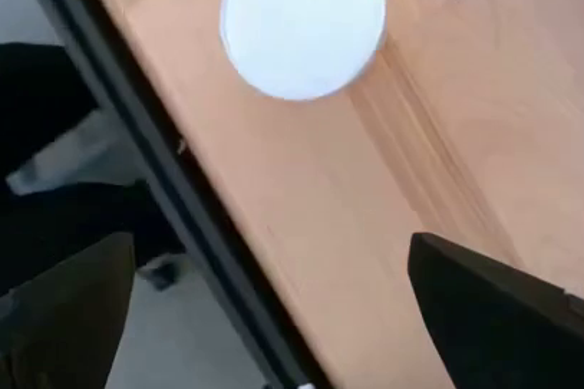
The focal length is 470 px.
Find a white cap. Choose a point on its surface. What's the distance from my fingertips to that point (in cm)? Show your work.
Where the fingertips would meet: pixel (283, 251), depth ~ 10.9 cm
White cap: pixel (303, 12), depth ~ 12.4 cm
Forward = object depth - fingertip depth = 12.4 - 10.9 = 1.5 cm
Right of the fingertips ~ 0.7 cm
Down from the fingertips ~ -6.1 cm
Total distance = sqrt(forward**2 + right**2 + down**2) = sqrt(1.5**2 + 0.7**2 + (-6.1)**2) = 6.3 cm
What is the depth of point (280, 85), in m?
0.129
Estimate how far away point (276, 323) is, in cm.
21.7
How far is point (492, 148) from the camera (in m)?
0.177
